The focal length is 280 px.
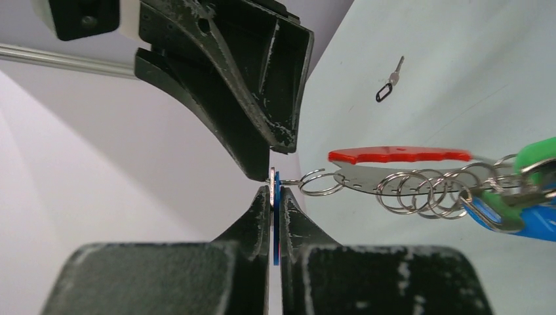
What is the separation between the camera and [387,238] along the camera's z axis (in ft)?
1.713

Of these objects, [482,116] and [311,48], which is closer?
[311,48]

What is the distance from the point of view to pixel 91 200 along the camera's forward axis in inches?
26.44

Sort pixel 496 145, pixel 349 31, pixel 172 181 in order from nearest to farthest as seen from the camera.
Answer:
pixel 496 145
pixel 349 31
pixel 172 181

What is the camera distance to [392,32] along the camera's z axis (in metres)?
0.549

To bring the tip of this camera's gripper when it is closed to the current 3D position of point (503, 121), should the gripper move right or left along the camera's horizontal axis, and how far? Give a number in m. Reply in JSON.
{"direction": "right", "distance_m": 0.279}

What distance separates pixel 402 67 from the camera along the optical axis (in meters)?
0.518

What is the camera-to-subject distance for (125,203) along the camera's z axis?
69.4cm

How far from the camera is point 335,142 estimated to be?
0.722m

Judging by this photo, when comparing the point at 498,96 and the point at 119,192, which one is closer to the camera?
the point at 498,96

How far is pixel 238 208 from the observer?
0.785 metres

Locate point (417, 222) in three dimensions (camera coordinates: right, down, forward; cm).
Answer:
(22.5, 10.7, 46.1)

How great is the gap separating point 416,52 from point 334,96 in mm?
269

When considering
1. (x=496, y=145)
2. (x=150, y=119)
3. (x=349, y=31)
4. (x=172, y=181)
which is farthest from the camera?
(x=150, y=119)

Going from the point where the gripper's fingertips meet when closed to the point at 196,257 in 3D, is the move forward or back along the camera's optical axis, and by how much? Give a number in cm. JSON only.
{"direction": "back", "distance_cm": 11.5}

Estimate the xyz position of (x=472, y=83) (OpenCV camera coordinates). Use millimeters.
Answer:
(268, -103, 389)

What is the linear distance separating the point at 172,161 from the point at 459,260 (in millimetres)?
817

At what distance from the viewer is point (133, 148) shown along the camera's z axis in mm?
764

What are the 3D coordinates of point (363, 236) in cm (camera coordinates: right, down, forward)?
(17.3, 16.4, 58.5)

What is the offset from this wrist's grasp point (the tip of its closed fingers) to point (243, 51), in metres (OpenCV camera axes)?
(-0.020, -0.082, 0.018)

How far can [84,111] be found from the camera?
2.504ft

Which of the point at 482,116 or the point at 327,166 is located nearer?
the point at 482,116

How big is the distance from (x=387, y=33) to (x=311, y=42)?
46.3cm

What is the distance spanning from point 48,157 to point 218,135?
28.53 inches

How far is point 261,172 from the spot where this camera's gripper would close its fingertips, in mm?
31

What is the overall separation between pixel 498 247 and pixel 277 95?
354mm

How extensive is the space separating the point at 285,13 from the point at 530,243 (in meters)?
0.359
